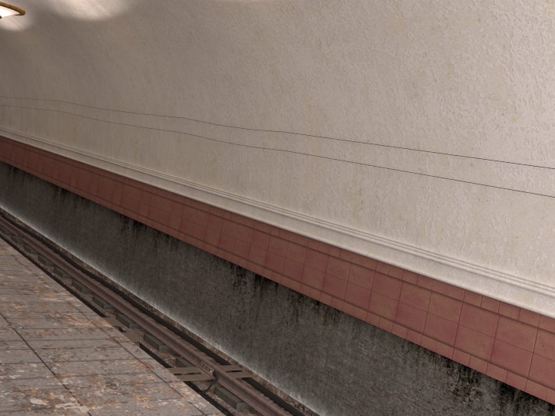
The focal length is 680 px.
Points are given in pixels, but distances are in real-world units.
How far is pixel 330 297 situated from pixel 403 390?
4.56 ft

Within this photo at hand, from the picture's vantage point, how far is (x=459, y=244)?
6374 mm

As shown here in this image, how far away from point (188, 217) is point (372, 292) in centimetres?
420

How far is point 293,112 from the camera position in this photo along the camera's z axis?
8.26 metres

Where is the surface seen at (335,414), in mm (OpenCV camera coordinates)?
(651, 2310, 7689)

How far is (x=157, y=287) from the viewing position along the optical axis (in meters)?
11.5

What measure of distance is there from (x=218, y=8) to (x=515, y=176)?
4.25 metres

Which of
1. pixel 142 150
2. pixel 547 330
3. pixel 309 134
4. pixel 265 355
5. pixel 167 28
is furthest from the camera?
pixel 142 150

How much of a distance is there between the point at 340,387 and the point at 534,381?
8.40 ft

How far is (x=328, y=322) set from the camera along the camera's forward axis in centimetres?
794

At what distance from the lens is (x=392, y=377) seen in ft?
23.1

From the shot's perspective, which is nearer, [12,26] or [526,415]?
[526,415]

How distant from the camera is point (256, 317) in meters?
9.10

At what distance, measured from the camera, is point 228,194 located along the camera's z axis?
9.72 meters

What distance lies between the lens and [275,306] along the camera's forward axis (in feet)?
28.8

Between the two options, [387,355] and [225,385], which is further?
[225,385]

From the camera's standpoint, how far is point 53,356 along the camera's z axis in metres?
5.45

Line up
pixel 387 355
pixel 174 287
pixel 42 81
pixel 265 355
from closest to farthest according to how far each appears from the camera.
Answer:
pixel 387 355 < pixel 265 355 < pixel 174 287 < pixel 42 81

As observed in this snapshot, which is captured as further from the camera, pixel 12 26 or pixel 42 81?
pixel 42 81

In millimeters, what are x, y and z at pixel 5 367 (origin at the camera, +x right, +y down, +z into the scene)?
(-1960, 1150, 5056)

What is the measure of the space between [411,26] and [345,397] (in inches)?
159

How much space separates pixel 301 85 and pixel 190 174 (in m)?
3.36

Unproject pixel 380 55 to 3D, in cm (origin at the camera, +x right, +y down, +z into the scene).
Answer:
(100, -148, 659)
